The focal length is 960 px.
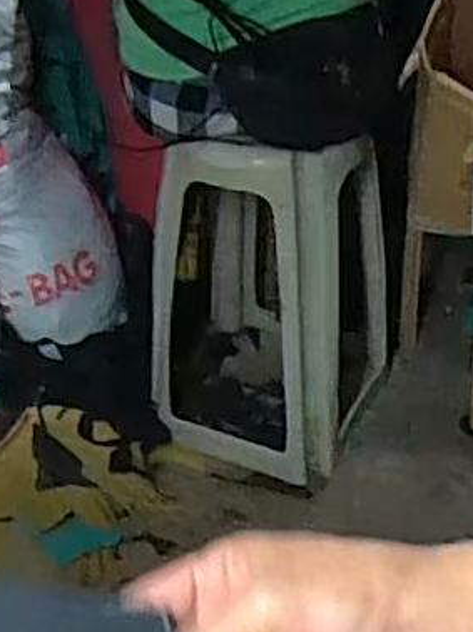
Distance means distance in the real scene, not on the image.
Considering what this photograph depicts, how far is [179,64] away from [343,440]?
2.195ft

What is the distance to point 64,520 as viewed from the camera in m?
1.499

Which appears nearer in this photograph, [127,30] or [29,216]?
[127,30]

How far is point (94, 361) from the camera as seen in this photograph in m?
1.715

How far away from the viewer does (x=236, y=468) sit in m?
1.597

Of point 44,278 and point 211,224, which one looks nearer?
point 44,278

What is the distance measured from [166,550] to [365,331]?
23.16 inches

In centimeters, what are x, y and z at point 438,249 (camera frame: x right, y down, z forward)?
(37.5, -12.1, 184.6)

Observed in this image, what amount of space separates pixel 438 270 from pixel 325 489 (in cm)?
52.0

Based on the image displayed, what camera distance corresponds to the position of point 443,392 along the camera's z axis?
1.775m

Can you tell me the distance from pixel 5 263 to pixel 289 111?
0.663 metres

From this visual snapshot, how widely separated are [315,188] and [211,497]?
52.8cm

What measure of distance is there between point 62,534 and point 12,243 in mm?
555

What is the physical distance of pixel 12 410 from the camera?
5.327 feet

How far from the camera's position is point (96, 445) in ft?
5.232

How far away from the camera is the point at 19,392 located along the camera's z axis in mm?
1656

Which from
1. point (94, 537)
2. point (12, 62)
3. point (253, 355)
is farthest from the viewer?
point (253, 355)

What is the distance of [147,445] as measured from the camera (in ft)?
5.307

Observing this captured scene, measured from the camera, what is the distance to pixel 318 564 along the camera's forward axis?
345 millimetres

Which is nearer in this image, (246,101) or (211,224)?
(246,101)

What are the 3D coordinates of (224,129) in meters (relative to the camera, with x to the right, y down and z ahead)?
(-0.017, -0.254, 1.347)

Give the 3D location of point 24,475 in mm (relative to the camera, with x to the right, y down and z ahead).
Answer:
(-347, 261, 1540)

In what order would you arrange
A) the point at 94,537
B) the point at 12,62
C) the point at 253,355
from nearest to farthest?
the point at 94,537 → the point at 12,62 → the point at 253,355
